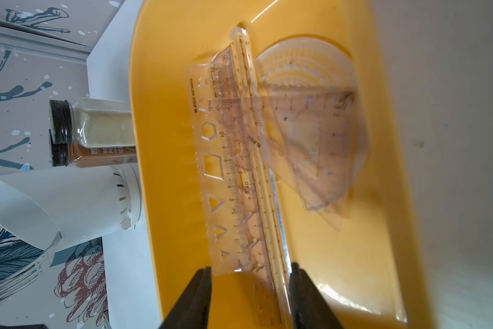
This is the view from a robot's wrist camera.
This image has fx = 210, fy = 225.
1. If a level laser beam moves upward across the image from its bottom, which of the protractor at column 308, row 66 or the slim strip at column 264, row 183 does it cross first?
Options: the slim strip | the protractor
the slim strip
2. Suppose the tinted set square at column 321, row 155 gets flicked horizontally so it leaves the picture as soon as possible. Does it go left or right?
Options: right | left
right
3. Which has less clearance from the photo's top edge, the slim strip at column 264, row 183 or the protractor at column 308, row 66?
Options: the slim strip | the protractor
the protractor
4. Shifting the tinted set square at column 321, row 155 which way, right or left in the camera view, would widen the horizontal gap between it and the stencil ruler at column 223, row 174?
Options: left | right
right
5. Camera's view: is rightward or leftward the way to push the stencil ruler at column 223, row 174 so it ends up touching the protractor at column 308, row 66?
Options: leftward | rightward
rightward
